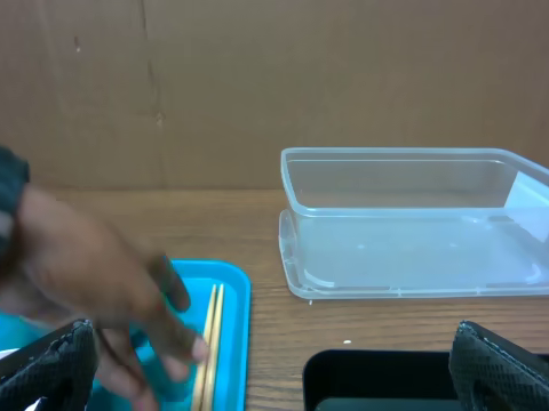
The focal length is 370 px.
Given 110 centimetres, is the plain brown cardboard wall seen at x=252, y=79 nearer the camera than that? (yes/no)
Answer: Yes.
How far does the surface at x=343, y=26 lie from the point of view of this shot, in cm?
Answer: 53.1 centimetres.
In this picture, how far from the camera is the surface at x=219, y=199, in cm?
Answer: 60.7 centimetres.
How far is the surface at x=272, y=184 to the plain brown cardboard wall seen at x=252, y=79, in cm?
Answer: 17.7 centimetres.
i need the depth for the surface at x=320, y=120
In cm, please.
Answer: 59.2 centimetres.
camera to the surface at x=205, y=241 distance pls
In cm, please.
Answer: 48.7 centimetres.
